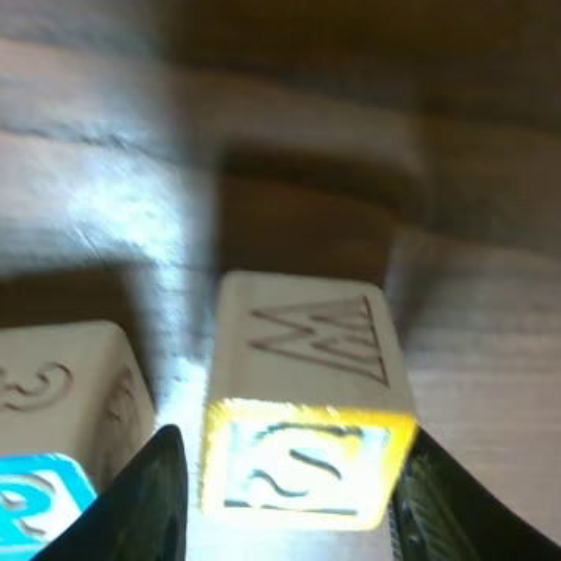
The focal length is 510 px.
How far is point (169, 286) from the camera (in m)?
0.094
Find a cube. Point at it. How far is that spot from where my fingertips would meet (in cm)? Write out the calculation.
Where the fingertips would meet: at (271, 462), depth: about 9.5 cm
Cube: at (311, 424), depth: about 7.0 cm
Forward = object depth - fingertip depth = 7.0 - 9.5 = -2.5 cm
Right of the fingertips: about 0.6 cm
Down from the fingertips: about -1.4 cm
Distance = sqrt(forward^2 + right^2 + down^2) = sqrt((-2.5)^2 + 0.6^2 + (-1.4)^2) = 2.9 cm
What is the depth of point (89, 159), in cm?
8.0
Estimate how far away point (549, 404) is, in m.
0.112
